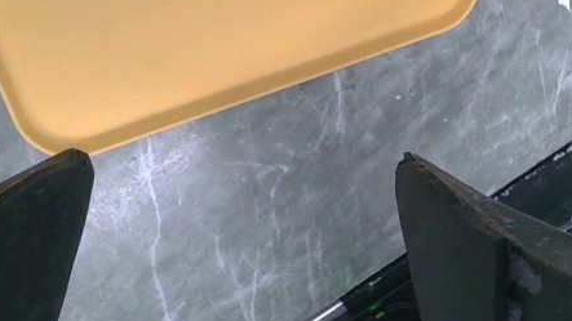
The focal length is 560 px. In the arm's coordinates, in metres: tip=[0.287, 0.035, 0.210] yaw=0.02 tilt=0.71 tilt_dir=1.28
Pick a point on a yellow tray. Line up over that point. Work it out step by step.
Yellow tray: at (137, 36)
Spot straight below the gripper: (170, 52)
Error right in the image ≈ -0.019 m
Error up in the image ≈ 0.009 m
Image right, in the arm's axes = (cos(yaw), sin(yaw)) = (cos(0.02), sin(0.02)) = (1.000, 0.020)
Image up, in the arm's axes = (-sin(yaw), cos(yaw)) = (-0.020, 1.000)
Move = error right × image right + error up × image up = -0.019 × (1.000, 0.020) + 0.009 × (-0.020, 1.000) = (-0.019, 0.009) m
Target = tip + move = (0.287, 0.035) + (-0.019, 0.009) = (0.268, 0.044) m
Distance to move = √((-0.019)² + 0.009²) = 0.021 m
Already lined up (within 0.02 m)? 0.021 ≥ 0.02, so no
